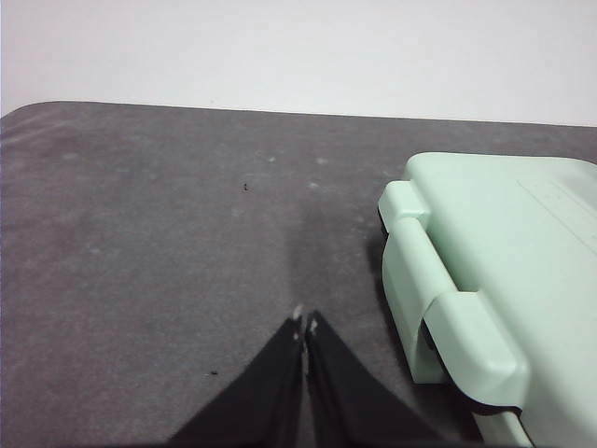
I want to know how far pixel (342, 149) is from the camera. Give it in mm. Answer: 566
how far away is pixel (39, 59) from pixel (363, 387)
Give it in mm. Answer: 725
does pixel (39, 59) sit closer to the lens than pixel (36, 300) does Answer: No.
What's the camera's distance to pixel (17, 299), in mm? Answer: 291
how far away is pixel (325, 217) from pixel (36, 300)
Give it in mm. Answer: 243
